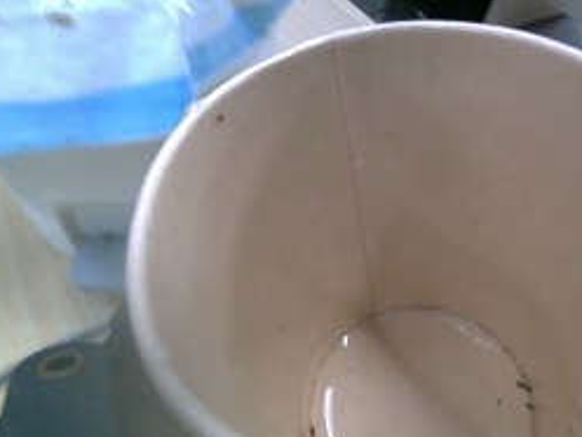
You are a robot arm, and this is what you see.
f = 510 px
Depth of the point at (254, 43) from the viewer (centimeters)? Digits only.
25.8
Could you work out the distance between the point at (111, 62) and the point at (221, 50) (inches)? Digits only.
2.0
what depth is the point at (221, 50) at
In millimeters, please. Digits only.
221
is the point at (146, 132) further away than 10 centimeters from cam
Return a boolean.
true
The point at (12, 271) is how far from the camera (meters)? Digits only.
0.365
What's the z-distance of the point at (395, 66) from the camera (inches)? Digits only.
4.5
